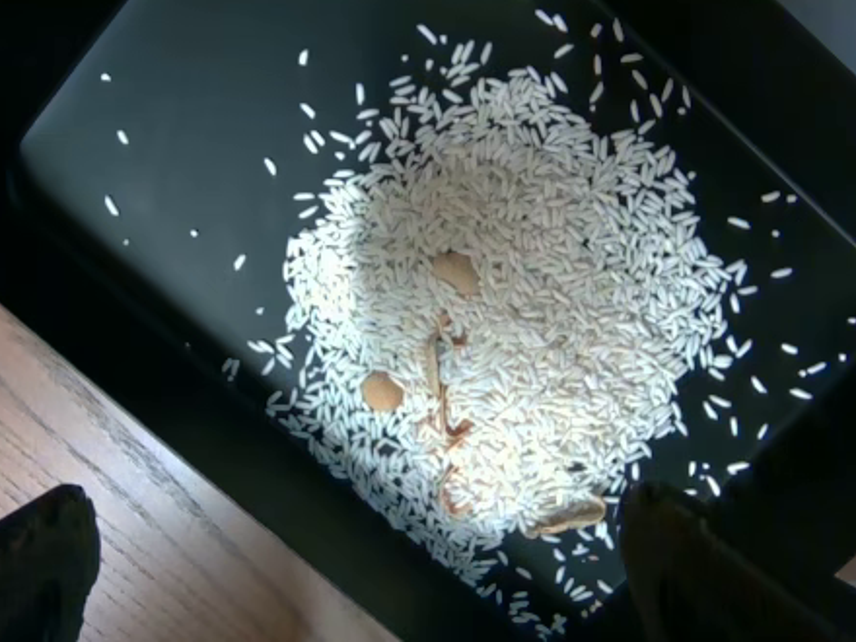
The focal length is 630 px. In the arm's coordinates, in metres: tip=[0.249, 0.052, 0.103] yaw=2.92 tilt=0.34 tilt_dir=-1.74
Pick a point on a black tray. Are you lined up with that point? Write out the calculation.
Black tray: pixel (18, 230)
Spot straight below the gripper: (357, 358)
Error right in the image ~ -0.108 m
Error up in the image ~ 0.040 m
Image right, in the arm's axes = (cos(yaw), sin(yaw)) = (cos(2.92), sin(2.92)) = (-0.976, 0.220)
Image up, in the arm's axes = (-sin(yaw), cos(yaw)) = (-0.220, -0.976)
Move = error right * image right + error up * image up = -0.108 * (-0.976, 0.220) + 0.040 * (-0.220, -0.976) = (0.097, -0.063) m
New position = tip + move = (0.249, 0.052) + (0.097, -0.063) = (0.346, -0.011) m
Distance to move = sqrt(0.097**2 + (-0.063)**2) = 0.116 m
Lined up (within 0.02 m)? 0.116 >= 0.02, so no
